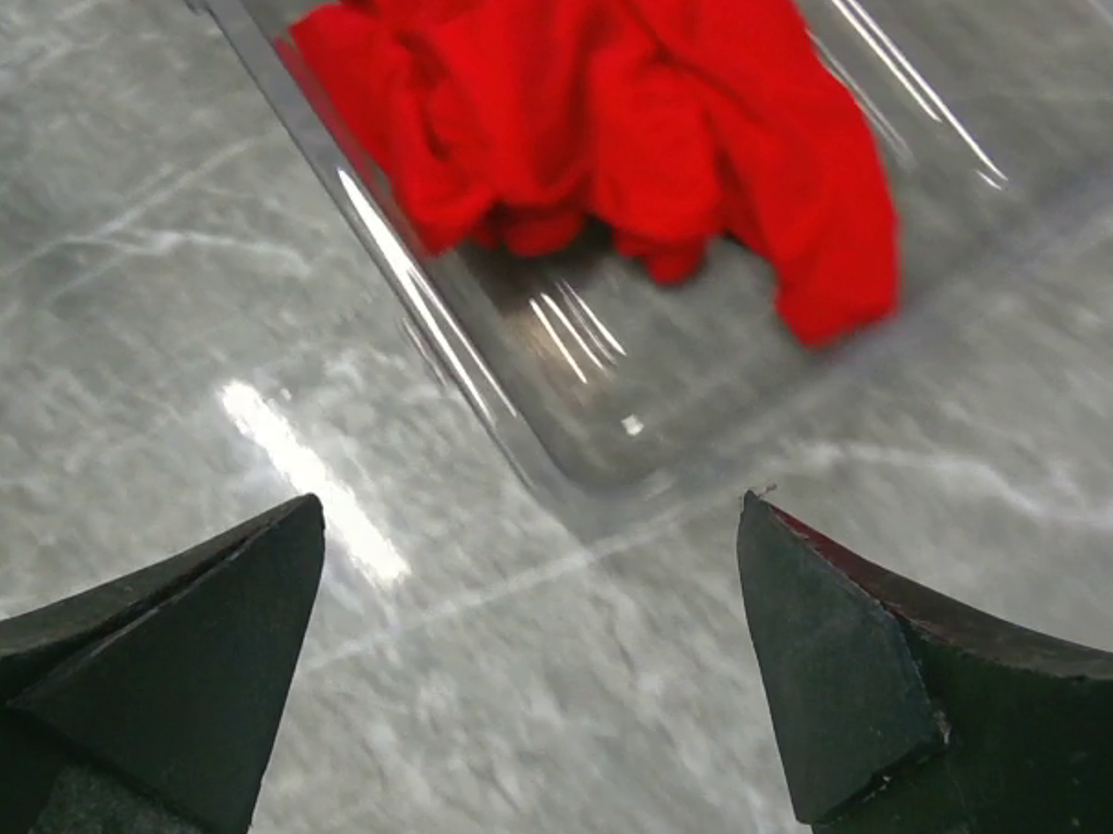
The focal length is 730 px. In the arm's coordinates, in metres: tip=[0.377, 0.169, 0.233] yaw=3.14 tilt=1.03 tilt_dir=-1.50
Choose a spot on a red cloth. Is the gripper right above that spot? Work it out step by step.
Red cloth: pixel (674, 114)
Where the gripper would land: (599, 523)
Gap right in the picture ≈ 0.041 m
Gap up in the picture ≈ 0.191 m
Picture right, in the arm's axes = (cos(yaw), sin(yaw)) = (cos(3.14), sin(3.14)) = (-1.000, 0.002)
Picture up, in the arm's axes = (-sin(yaw), cos(yaw)) = (-0.002, -1.000)
Move = gap right · picture right + gap up · picture up = 0.041 · (-1.000, 0.002) + 0.191 · (-0.002, -1.000) = (-0.041, -0.191) m
Target = tip + move = (0.377, 0.169) + (-0.041, -0.191) = (0.336, -0.022) m
Distance to move = √((-0.041)² + (-0.191)²) = 0.195 m
Lined up (within 0.02 m)? 0.195 ≥ 0.02, so no
